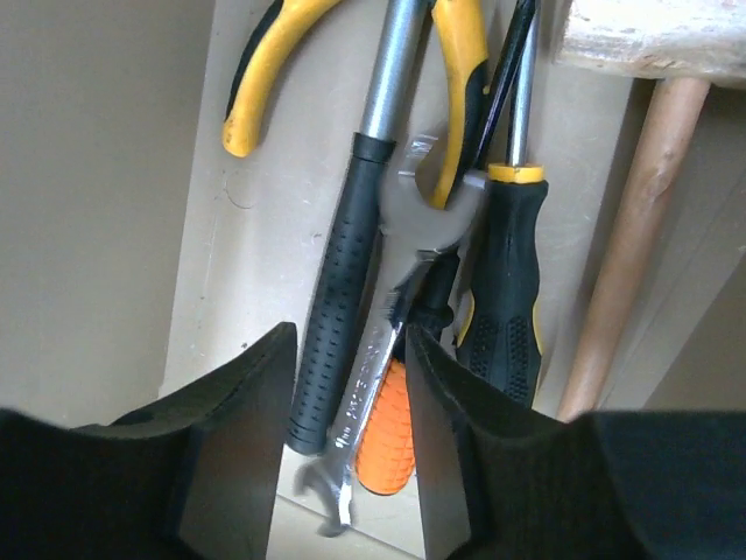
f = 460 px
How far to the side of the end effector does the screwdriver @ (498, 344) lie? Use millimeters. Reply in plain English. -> The side-to-side move that centers the gripper on the screwdriver @ (498, 344) is 48 mm to the right.
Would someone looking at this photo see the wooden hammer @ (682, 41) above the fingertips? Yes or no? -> Yes.
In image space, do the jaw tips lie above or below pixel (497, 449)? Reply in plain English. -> The jaw tips appear above pixel (497, 449) in the 2D image.
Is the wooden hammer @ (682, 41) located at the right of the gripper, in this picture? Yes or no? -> Yes
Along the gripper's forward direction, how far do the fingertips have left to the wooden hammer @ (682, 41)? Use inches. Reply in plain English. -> The forward distance from the fingertips along the gripper's pointing direction to the wooden hammer @ (682, 41) is 1.4 in.
